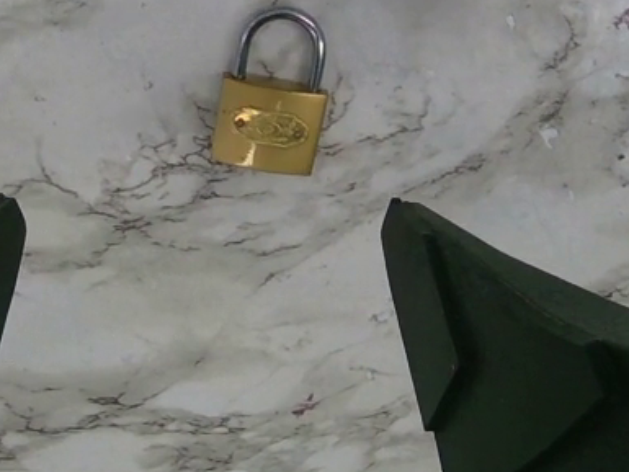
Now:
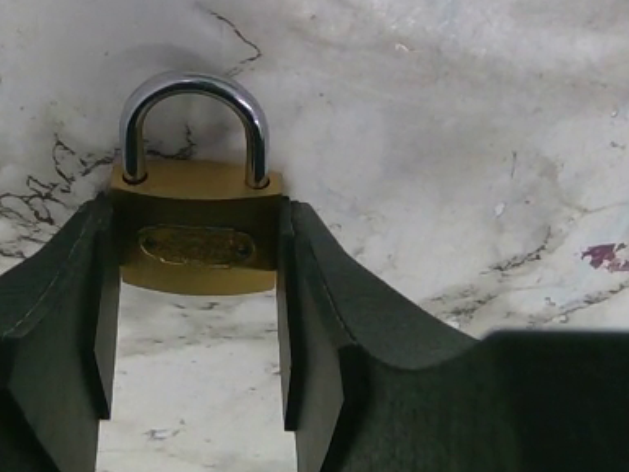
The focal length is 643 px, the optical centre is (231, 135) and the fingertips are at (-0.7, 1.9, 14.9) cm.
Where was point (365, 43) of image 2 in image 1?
out of view
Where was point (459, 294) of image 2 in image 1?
[535, 102]
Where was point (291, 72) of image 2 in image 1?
[300, 0]
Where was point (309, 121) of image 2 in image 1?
[331, 23]
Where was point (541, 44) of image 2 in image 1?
out of view
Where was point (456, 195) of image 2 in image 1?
[468, 25]
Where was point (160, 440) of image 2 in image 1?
[384, 323]
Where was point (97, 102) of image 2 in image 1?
[205, 71]
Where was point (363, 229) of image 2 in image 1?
[419, 81]
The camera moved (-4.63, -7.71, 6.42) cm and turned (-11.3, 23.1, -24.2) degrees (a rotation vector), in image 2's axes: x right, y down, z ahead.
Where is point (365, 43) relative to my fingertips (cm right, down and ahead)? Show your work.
In image 1: out of view, so can't triangulate
Depth ≈ 13.4 cm
Right of the camera = (x - centre x) * depth / focal length = (365 - 231) * 13.4 / 643 = 2.8 cm
Down from the camera = (y - centre y) * depth / focal length = (43 - 135) * 13.4 / 643 = -1.9 cm
From the fingertips = (right, down, depth) - fingertips = (2.8, -1.9, 13.4) - (-0.7, 1.9, 14.9) = (3.5, -3.8, -1.5) cm
Is that point where the fingertips would close? no
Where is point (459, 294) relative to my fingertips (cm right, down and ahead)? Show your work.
In image 1: (535, 102)
Lens distortion: small
Corrected for the turn = (535, 102) rotated by (11.3, -23.1, 24.2) degrees = (278, 50)
Shift in y = 50 - 294 = -244 px
Pixels from centre = 50 - 135 = -85 px
Depth = (focal length * move down - pixels from centre * move ahead) / shift = (643 * (-7.71) - (-85) * 6.42) / (-244) = (-4957.53 - (-545.7)) / (-244) = -4411.83 / (-244) = 18.1 cm
Right of the camera = (x - centre x) * depth / focal length = (459 - 231) * 18.1 / 643 = 6.4 cm
Down from the camera = (y - centre y) * depth / focal length = (294 - 135) * 18.1 / 643 = 4.5 cm
From the fingertips = (right, down, depth) - fingertips = (6.4, 4.5, 18.1) - (-0.7, 1.9, 14.9) = (7.1, 2.6, 3.2) cm
Is that point where the fingertips would close? no
